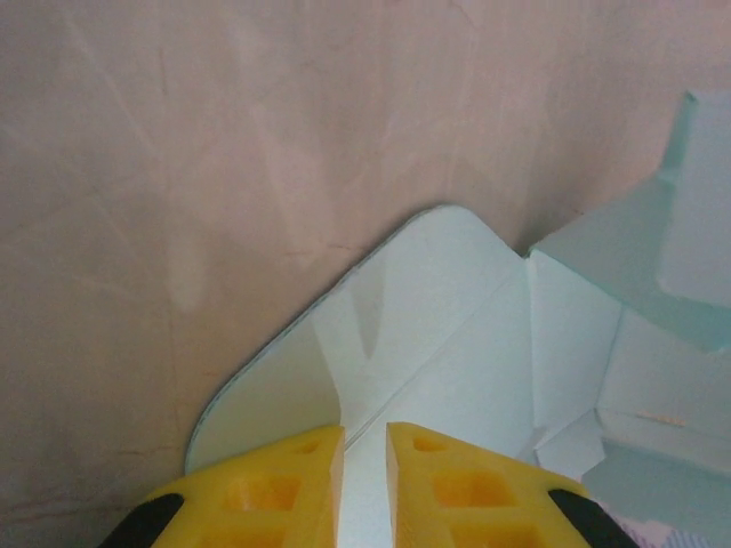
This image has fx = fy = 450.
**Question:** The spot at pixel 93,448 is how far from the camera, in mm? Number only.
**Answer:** 60

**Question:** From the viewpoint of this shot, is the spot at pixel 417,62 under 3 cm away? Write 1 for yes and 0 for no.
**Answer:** 0

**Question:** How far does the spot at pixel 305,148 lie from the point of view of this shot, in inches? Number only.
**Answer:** 2.5

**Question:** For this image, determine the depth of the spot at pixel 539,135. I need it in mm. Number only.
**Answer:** 102

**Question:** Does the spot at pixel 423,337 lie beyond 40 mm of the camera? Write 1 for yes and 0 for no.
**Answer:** 1

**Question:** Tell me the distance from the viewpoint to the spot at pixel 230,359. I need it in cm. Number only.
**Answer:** 6.9

